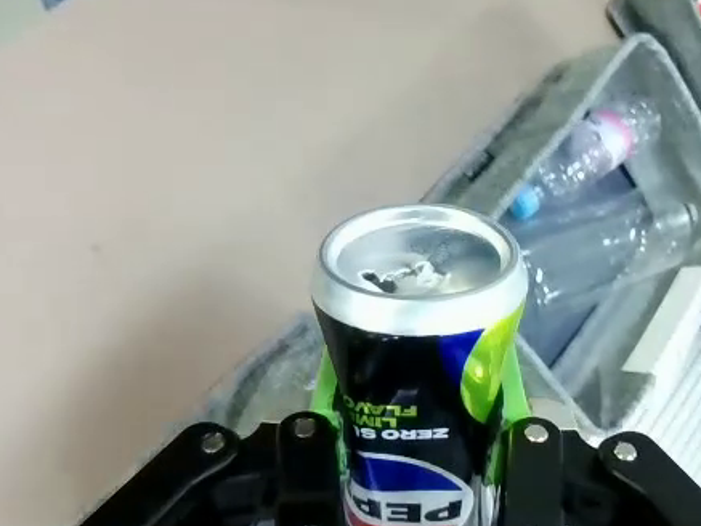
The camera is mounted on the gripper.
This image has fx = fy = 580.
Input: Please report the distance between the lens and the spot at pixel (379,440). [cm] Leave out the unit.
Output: 12.1
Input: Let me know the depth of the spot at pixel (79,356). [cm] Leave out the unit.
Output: 34.0
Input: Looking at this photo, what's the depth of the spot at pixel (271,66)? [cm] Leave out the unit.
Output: 40.5
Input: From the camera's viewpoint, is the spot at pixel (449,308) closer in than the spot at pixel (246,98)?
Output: yep
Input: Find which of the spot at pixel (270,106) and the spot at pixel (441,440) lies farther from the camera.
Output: spot at pixel (270,106)
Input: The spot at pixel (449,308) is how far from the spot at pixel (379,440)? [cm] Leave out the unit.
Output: 3.5
